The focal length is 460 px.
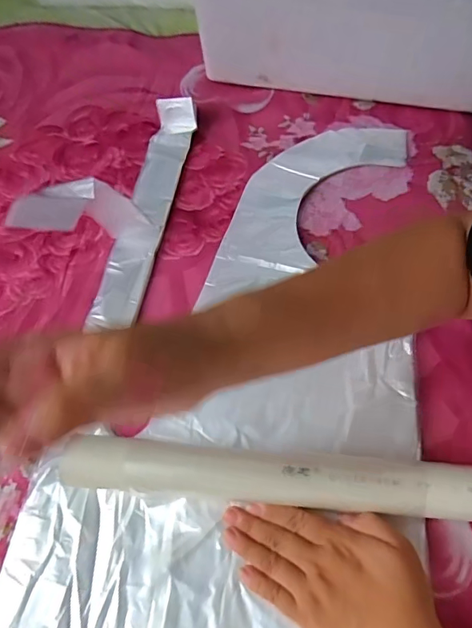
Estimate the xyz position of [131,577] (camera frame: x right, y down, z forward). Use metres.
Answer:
(-0.073, 0.192, 0.351)

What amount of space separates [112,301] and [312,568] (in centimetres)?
30.0

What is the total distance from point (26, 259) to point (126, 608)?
1.145 ft

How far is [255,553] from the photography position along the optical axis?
0.338m

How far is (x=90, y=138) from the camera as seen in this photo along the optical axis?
59.9 centimetres

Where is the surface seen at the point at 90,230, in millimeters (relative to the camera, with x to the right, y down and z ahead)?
(-155, -92, 528)

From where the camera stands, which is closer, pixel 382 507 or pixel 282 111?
pixel 382 507

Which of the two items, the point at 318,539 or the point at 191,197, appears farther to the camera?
the point at 191,197

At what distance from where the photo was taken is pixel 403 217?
485 mm

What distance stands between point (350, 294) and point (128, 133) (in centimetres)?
44.0

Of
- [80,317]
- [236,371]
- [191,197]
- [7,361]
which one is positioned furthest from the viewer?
[191,197]

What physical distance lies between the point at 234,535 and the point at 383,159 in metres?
0.431

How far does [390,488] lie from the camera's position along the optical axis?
1.047ft

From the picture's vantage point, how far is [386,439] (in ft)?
1.206

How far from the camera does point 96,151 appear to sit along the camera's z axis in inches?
23.09

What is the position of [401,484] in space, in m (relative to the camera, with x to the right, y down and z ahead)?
(0.121, 0.123, 0.319)

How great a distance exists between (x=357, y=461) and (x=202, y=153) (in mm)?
407

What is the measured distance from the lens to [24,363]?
0.207m

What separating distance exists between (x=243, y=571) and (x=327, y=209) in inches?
14.26

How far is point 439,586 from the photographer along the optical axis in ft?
1.047

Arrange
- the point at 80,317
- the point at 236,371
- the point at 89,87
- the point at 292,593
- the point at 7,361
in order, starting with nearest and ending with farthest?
the point at 7,361
the point at 236,371
the point at 292,593
the point at 80,317
the point at 89,87

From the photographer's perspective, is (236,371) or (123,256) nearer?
(236,371)

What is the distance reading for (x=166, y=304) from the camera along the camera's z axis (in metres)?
0.473
